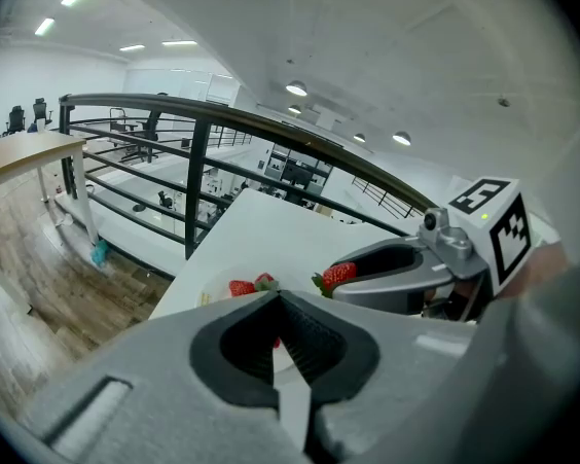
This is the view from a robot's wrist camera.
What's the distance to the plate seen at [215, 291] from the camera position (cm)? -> That's 18.9 cm.
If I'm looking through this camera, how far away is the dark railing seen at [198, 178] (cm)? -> It's roughly 61.6 cm from the lens.
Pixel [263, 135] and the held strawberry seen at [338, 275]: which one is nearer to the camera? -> The held strawberry seen at [338, 275] is the nearer one.
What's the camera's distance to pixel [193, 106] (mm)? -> It's 426 mm away.
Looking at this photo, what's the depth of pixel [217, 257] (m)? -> It's 0.248 m away.
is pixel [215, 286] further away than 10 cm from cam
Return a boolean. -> True
